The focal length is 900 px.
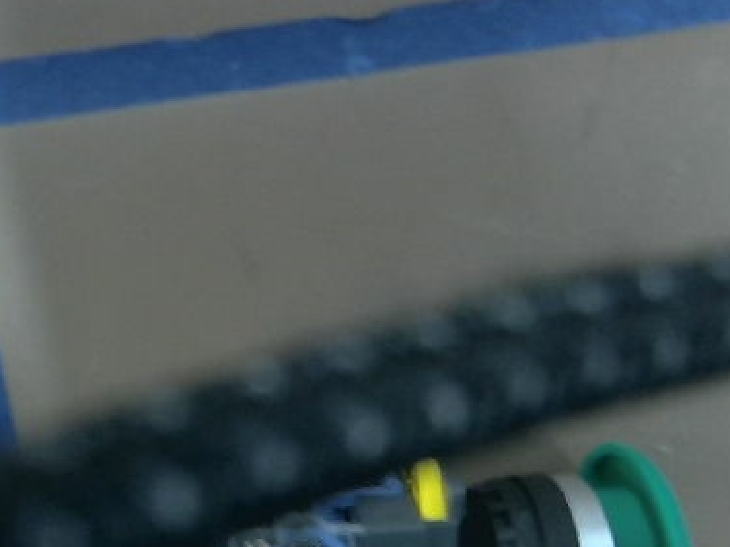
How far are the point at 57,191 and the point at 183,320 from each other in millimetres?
30

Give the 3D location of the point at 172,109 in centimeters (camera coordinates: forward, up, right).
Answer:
(14.8, 2.7, -3.2)

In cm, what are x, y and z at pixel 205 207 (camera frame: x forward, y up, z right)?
(15.2, 1.1, -2.7)

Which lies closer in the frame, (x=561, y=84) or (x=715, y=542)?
(x=561, y=84)

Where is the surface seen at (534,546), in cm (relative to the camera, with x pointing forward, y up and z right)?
(15.4, -4.6, 2.9)

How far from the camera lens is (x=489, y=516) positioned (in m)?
0.158

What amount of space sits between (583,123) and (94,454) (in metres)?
0.104

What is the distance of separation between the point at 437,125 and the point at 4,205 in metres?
0.074

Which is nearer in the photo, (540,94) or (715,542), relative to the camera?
(540,94)

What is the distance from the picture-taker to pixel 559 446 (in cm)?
17.4

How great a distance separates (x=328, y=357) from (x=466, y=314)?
0.026m

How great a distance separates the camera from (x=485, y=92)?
0.516 ft

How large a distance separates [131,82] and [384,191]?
0.046m

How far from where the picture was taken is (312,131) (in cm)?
15.3

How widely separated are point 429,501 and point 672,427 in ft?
0.178

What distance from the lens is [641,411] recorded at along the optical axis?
0.175 meters

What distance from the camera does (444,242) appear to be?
0.529ft

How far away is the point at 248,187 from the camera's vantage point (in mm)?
153

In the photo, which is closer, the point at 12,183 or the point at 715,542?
the point at 12,183

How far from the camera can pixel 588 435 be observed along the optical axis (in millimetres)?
174

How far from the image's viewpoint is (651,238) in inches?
6.63
